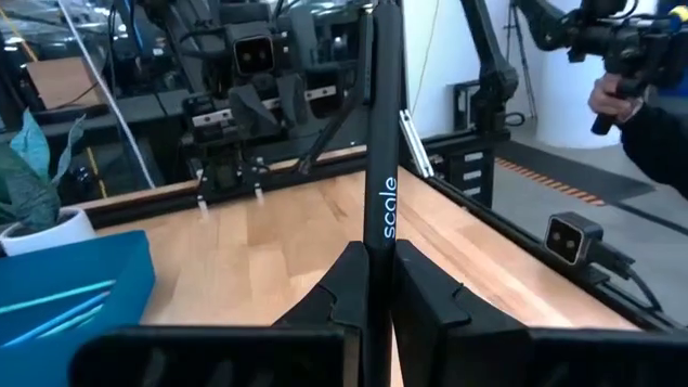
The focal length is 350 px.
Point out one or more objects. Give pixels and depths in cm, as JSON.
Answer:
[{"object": "black pen", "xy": [378, 160], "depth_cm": 10.1}]

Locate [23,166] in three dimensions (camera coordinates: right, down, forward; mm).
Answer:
(-399, -34, 435)

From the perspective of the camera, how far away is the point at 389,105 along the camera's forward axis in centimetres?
10.1

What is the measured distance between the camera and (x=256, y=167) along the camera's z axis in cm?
73.8

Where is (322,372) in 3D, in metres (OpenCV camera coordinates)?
(-0.002, 0.018, 0.036)

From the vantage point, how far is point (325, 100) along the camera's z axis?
17.34 inches

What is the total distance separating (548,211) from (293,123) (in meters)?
2.205

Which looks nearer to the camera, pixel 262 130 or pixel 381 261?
pixel 381 261

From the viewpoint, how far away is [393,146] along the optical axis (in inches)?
3.97

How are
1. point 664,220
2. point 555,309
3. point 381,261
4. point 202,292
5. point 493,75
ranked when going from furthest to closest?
point 664,220 → point 493,75 → point 202,292 → point 555,309 → point 381,261

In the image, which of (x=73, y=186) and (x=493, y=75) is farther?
(x=73, y=186)

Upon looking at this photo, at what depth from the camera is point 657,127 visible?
0.466 meters

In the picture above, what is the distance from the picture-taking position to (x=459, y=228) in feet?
1.617

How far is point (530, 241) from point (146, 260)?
48.3 cm

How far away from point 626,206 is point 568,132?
3.673 ft

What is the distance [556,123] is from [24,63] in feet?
11.304

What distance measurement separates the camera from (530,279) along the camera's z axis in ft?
1.239

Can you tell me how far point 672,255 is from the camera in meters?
1.620
